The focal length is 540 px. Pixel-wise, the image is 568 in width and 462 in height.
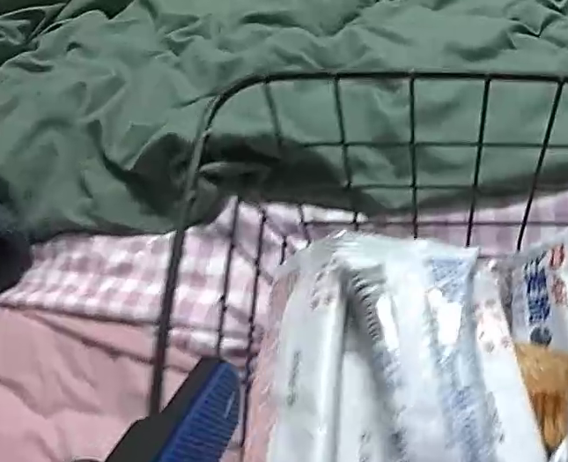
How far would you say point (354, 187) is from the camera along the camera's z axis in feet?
1.013

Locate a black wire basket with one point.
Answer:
(517, 97)

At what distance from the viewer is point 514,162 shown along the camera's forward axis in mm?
286

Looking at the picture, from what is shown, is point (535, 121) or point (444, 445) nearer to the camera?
point (444, 445)

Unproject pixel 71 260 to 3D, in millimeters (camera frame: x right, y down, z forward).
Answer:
(-133, 19, 316)

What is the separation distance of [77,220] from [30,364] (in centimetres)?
9.4

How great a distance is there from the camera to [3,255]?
319 mm

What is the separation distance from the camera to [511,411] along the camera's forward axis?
164 millimetres

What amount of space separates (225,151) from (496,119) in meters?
0.166

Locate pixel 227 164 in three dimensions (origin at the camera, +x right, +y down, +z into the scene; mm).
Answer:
(-34, -39, 322)

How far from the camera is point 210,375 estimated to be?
0.109m

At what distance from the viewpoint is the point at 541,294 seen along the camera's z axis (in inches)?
7.89

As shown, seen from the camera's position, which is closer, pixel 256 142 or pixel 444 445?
pixel 444 445

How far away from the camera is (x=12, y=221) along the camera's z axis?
312 mm

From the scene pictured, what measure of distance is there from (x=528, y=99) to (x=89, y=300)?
0.970 ft

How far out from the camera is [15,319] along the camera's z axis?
30.0 cm

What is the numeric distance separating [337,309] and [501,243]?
0.417 feet
